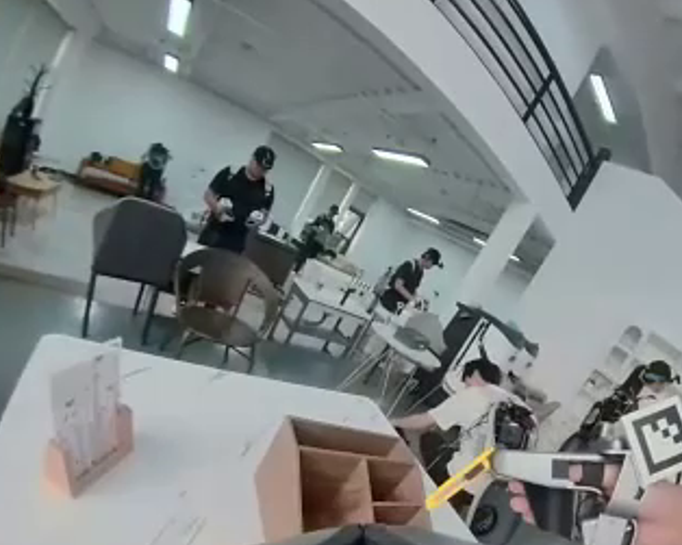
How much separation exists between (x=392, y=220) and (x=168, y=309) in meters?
4.388

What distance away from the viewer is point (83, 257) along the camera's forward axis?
9.138ft

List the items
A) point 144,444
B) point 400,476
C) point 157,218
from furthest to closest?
point 157,218, point 400,476, point 144,444

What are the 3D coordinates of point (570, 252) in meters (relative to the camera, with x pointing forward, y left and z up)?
(3.631, -2.791, 0.376)

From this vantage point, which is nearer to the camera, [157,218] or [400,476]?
[400,476]

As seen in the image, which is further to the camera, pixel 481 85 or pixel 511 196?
pixel 511 196

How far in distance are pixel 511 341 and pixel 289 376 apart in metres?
1.966

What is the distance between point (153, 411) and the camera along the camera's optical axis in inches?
15.73

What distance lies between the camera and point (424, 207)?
5.671 metres

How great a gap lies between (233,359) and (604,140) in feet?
19.097

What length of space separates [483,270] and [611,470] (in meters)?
3.575

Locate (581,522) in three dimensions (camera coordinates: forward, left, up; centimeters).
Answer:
(20.7, -23.6, -22.5)

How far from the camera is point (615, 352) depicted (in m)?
2.758

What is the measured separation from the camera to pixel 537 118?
319.7 centimetres

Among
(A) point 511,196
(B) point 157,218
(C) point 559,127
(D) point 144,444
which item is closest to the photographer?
(D) point 144,444

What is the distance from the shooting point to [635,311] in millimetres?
2790

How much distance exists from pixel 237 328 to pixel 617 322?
3733mm

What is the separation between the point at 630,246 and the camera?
308.3 cm

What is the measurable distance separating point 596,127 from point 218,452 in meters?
6.120

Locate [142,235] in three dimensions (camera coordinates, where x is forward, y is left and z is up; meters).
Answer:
(1.416, 0.894, 0.203)

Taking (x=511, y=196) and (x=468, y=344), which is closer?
(x=468, y=344)

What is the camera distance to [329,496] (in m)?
0.354

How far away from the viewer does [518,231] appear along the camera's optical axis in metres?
3.416
